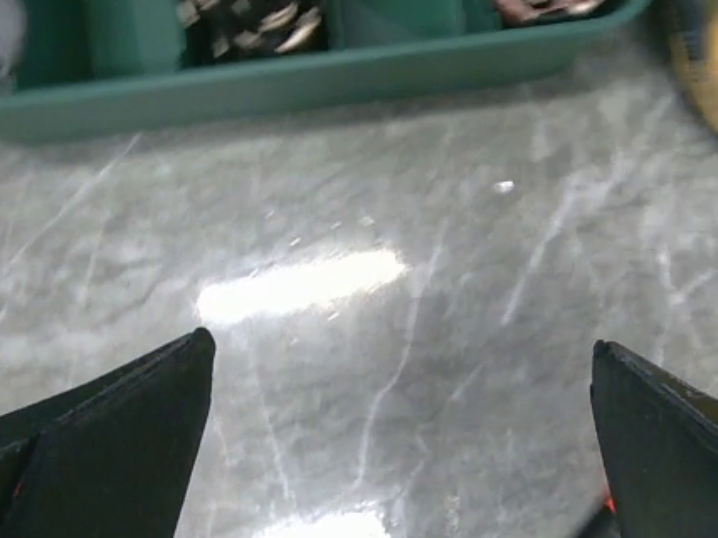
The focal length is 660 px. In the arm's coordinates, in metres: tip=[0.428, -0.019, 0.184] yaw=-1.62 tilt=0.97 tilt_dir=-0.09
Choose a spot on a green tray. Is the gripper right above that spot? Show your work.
Green tray: pixel (416, 27)
Where the gripper would land: (397, 341)
Gap right in the picture ~ 0.007 m
Gap up in the picture ~ 0.153 m
Picture right, in the arm's axes = (cos(yaw), sin(yaw)) = (cos(-1.62), sin(-1.62)) = (-0.049, -0.999)
Picture up, in the arm's axes = (-sin(yaw), cos(yaw)) = (0.999, -0.049)
Move = gap right * picture right + gap up * picture up = 0.007 * (-0.049, -0.999) + 0.153 * (0.999, -0.049) = (0.153, -0.014) m
New position = tip + move = (0.428, -0.019) + (0.153, -0.014) = (0.581, -0.033) m
Distance to move = sqrt(0.153**2 + (-0.014)**2) = 0.154 m
Lined up (within 0.02 m)? 0.154 >= 0.02, so no
